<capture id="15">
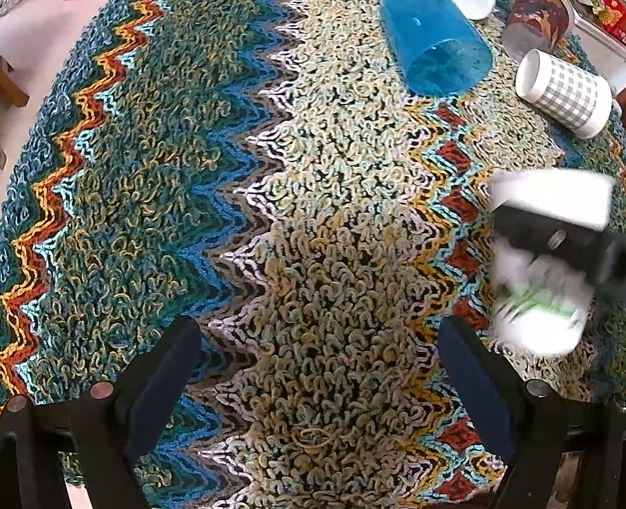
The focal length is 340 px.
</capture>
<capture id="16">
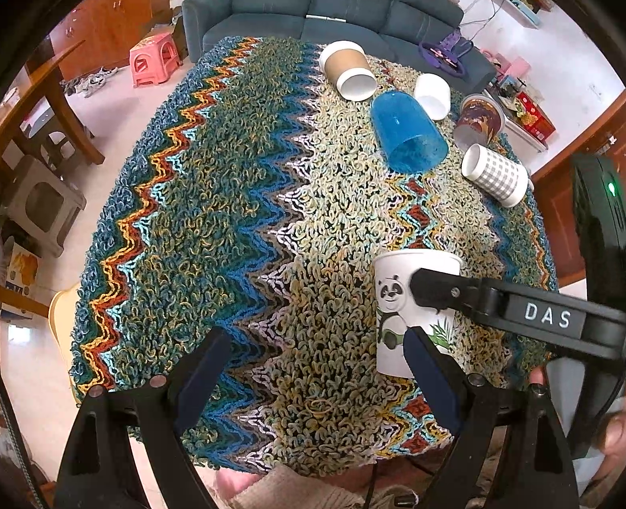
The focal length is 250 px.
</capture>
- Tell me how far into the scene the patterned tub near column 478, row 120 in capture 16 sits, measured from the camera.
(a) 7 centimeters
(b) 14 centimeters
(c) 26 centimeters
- c
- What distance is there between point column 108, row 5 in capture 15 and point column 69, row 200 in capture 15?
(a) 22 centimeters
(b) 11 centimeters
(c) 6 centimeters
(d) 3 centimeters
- a
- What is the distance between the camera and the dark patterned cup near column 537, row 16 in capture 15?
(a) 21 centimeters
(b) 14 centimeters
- a
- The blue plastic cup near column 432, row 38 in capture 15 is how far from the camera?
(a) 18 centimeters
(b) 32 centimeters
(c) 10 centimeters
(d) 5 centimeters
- a
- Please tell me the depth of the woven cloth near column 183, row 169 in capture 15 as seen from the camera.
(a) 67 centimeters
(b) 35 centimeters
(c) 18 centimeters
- c
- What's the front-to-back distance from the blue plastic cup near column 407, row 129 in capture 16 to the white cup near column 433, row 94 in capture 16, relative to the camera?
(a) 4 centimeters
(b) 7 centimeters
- b
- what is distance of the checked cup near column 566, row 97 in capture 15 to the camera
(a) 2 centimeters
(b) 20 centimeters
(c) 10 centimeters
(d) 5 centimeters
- b
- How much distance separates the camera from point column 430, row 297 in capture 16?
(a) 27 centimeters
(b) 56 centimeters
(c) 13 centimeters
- c
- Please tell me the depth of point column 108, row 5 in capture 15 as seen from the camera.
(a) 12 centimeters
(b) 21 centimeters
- b
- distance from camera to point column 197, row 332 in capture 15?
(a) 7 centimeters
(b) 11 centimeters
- b
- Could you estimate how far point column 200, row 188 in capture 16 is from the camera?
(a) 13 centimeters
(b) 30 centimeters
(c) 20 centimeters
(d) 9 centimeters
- c
